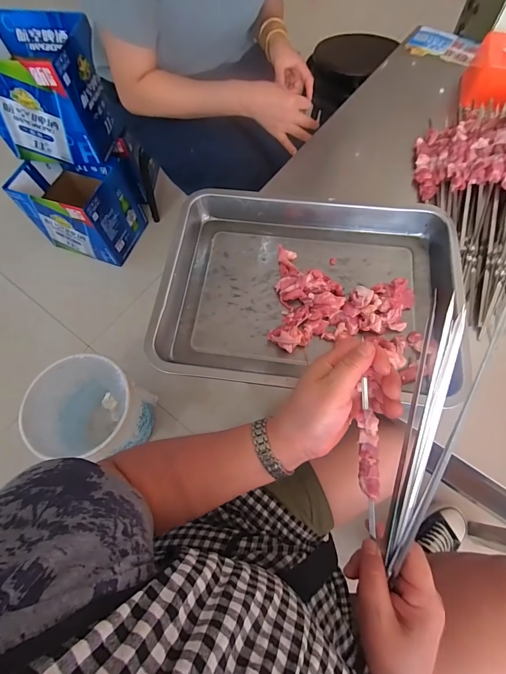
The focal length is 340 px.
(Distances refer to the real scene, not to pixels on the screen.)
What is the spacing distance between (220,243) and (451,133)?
1.349ft

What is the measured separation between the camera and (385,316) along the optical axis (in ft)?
1.426

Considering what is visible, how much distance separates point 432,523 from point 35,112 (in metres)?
1.390

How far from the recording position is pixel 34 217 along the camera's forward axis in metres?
1.053

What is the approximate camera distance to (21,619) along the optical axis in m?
0.137

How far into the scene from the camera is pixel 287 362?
0.431m

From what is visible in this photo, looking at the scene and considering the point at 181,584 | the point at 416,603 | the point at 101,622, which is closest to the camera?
the point at 101,622

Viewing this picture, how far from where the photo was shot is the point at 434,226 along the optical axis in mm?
479

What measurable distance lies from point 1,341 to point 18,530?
1.192 metres

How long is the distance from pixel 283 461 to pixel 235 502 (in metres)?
0.188

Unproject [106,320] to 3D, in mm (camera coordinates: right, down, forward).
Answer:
(-490, -55, 1123)

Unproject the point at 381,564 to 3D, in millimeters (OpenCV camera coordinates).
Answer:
(114, 201, 297)

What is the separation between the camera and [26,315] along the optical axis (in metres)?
1.174

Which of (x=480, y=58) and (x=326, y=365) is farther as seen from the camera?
(x=480, y=58)

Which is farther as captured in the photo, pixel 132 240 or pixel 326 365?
pixel 132 240

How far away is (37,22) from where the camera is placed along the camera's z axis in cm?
85.8

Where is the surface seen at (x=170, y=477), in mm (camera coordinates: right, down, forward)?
(-77, 132, 316)

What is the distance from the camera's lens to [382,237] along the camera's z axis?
0.509 meters

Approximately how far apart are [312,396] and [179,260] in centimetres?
28.5

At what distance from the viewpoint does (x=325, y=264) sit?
0.493 metres

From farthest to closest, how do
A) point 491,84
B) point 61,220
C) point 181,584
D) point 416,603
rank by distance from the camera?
point 61,220, point 491,84, point 416,603, point 181,584

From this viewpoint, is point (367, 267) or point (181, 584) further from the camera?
point (367, 267)

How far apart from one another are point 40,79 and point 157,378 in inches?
30.22
